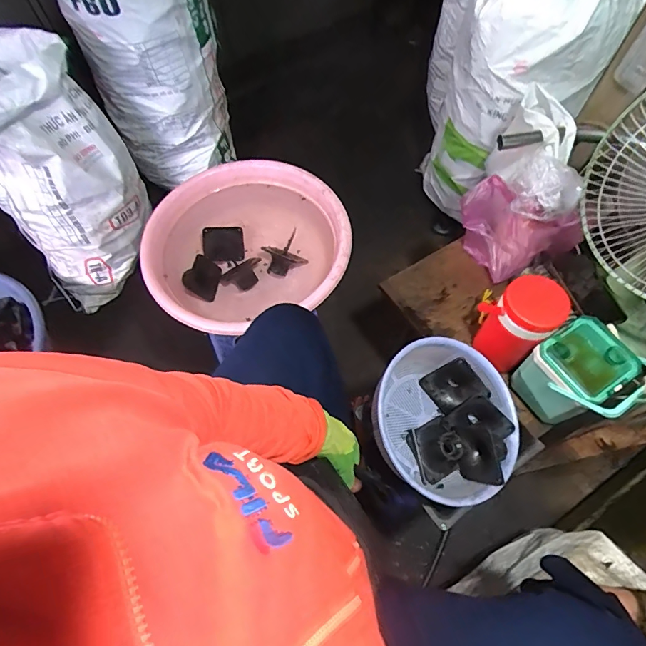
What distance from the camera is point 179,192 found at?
0.967 metres

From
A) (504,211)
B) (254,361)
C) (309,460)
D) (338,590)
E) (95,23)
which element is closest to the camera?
(338,590)

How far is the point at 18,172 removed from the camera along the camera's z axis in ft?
3.937

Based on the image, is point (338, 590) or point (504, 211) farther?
point (504, 211)

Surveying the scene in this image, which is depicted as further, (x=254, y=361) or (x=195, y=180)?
(x=195, y=180)

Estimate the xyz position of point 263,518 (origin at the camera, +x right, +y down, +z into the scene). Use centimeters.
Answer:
(-3.7, 12.1, 25.9)

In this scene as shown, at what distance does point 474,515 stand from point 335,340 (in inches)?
25.04

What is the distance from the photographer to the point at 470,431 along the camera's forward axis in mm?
725

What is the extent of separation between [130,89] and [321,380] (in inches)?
50.48

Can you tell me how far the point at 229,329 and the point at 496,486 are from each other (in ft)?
1.751

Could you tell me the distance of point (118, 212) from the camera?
1353mm

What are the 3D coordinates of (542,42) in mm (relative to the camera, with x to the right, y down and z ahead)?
(461, -590, 878)

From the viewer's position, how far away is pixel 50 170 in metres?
1.186

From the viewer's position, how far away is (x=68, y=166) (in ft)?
3.878

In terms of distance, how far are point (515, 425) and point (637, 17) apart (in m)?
0.884

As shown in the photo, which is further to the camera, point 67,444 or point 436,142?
point 436,142

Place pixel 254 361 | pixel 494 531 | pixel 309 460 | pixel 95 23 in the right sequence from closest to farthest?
pixel 309 460 → pixel 254 361 → pixel 494 531 → pixel 95 23

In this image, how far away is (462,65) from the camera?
1.073m

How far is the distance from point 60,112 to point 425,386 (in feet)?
3.960

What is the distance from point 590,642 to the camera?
377 mm

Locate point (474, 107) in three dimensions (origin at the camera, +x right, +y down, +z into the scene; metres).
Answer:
(0.395, -0.563, 1.091)

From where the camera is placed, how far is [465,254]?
0.985 m

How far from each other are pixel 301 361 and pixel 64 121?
3.418 ft
